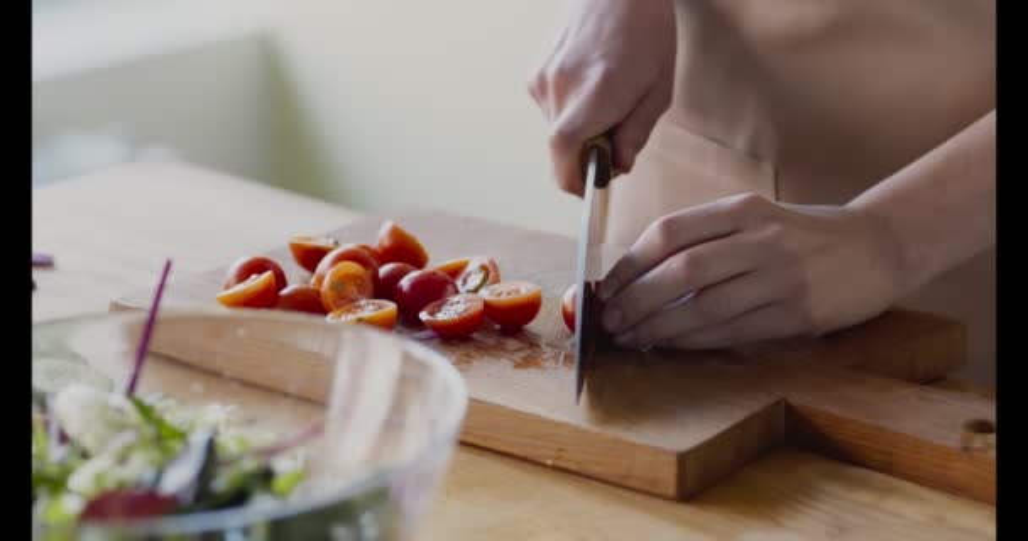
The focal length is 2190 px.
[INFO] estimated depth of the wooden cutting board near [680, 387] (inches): 43.0
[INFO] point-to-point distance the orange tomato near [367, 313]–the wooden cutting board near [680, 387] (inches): 7.1
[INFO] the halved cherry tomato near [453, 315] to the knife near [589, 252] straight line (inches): 4.2
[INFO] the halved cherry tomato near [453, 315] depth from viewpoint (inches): 45.5
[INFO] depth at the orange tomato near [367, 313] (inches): 45.8
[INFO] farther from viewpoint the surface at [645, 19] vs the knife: surface at [645, 19]
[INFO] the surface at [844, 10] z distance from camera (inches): 49.5
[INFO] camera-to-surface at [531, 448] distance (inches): 41.5
